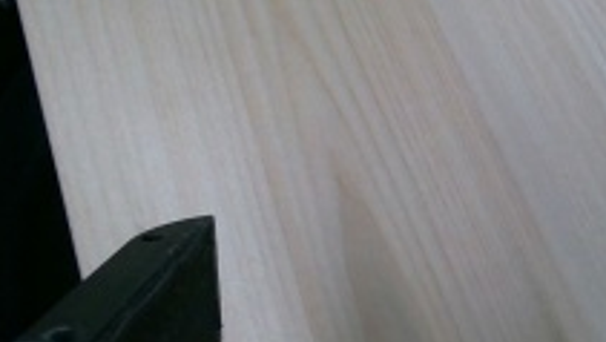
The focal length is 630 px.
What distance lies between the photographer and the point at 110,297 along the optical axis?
74mm

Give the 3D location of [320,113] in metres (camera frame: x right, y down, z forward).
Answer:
(0.005, -0.015, 0.165)

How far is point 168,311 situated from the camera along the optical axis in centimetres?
7.9

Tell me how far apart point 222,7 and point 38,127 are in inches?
5.84

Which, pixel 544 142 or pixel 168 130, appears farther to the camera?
pixel 168 130

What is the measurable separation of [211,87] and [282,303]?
63mm

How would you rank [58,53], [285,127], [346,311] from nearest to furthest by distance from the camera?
[346,311] < [285,127] < [58,53]

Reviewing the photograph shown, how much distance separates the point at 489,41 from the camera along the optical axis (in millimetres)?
161

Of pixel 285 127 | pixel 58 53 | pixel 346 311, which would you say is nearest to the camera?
pixel 346 311

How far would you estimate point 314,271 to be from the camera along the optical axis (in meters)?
0.150

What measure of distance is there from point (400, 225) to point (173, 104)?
7.0cm

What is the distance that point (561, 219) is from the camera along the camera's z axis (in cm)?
14.1

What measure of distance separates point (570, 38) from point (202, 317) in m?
0.120

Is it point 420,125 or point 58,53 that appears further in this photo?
point 58,53

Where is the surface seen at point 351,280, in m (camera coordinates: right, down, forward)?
(0.012, 0.026, 0.148)

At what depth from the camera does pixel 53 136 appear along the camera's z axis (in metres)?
0.181

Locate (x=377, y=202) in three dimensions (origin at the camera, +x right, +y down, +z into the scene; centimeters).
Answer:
(1.9, 0.8, 15.3)

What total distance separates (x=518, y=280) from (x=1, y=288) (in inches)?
8.53

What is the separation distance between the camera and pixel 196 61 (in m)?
0.179

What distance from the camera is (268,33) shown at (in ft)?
0.581

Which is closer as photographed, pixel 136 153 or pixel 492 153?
pixel 492 153

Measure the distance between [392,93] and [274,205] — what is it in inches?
1.65

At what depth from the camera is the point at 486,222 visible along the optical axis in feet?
0.475
